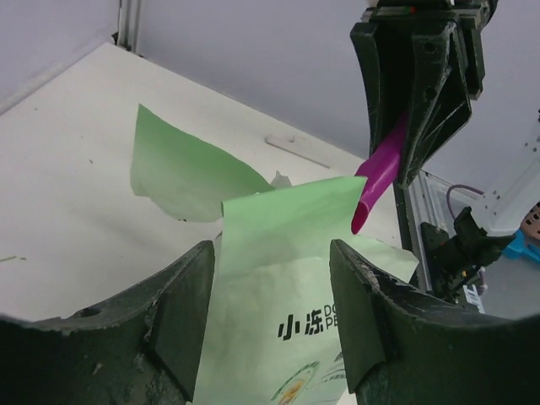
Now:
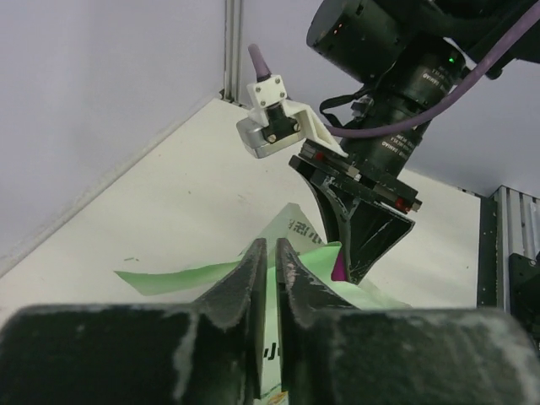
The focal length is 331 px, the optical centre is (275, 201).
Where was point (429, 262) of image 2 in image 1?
[363, 234]
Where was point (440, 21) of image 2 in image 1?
moved
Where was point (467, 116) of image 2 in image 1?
hidden
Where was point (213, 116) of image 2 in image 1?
[108, 65]
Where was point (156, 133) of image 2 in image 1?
[28, 77]
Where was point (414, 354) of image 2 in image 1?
on the gripper
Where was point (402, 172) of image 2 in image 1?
[325, 145]
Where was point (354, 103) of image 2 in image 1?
moved
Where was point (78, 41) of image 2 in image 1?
out of view
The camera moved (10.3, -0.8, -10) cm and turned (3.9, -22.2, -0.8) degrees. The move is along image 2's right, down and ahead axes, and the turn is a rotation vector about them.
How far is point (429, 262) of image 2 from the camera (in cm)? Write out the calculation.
In image 1: (363, 234)
Lens distortion: small
Corrected for the turn = (363, 234) rotated by (-3.9, 22.2, 0.8) degrees = (526, 269)
Disparity in x = 526 - 429 = 97 px
Pixels from centre = 526 - 275 = 251 px
Depth = (focal length * move right - pixels from centre * move ahead) / disparity = (331 * 10.3 - 251 * (-10)) / 97 = (3409.3 - (-2510)) / 97 = 5919.3 / 97 = 61.0 cm
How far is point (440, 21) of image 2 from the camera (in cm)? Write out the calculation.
In image 1: it moved, so can't triangulate
Depth ~ 21.4 cm
